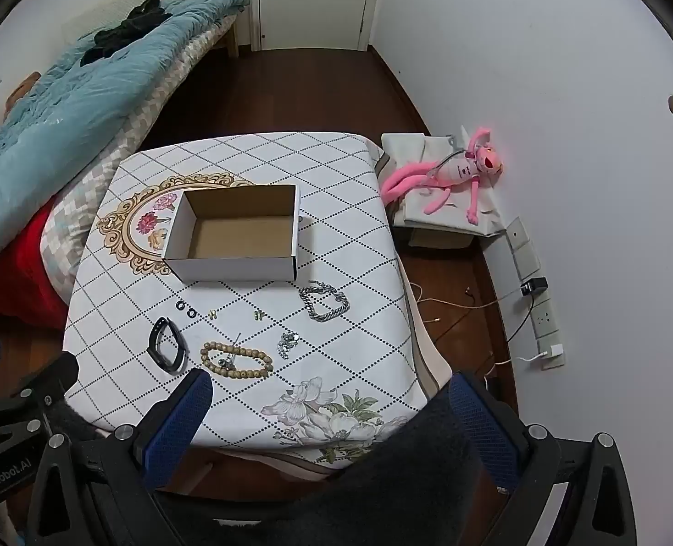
How far does the spot at pixel x=485, y=283 lie from the point of view of this shot? Use cm. Round it. Tell me briefly.
Roughly 89 centimeters.
Taking the spot at pixel x=219, y=435 as the closer one, how much farther is the spot at pixel x=488, y=357? Use cm. Round it. Tell me briefly.
Something like 53 centimeters.
Depth difference? the spot at pixel x=324, y=122 vs. the spot at pixel x=116, y=346. Use cm. Round it. Tell me briefly.
Roughly 94 centimeters.
Can you tell if the spot at pixel x=358, y=286 is closer to the camera than the spot at pixel x=241, y=468? (Y/N)
Y
How far is the spot at pixel x=358, y=286 to the spot at pixel x=241, y=468? Use cm. Round it. Tell me briefly.
Around 62 centimeters, point to point.
Give me the direct distance from the spot at pixel x=488, y=357 to the spot at pixel x=219, y=435. Use cm. Round it. Tell me briefly.
Straight line: 85 centimeters.
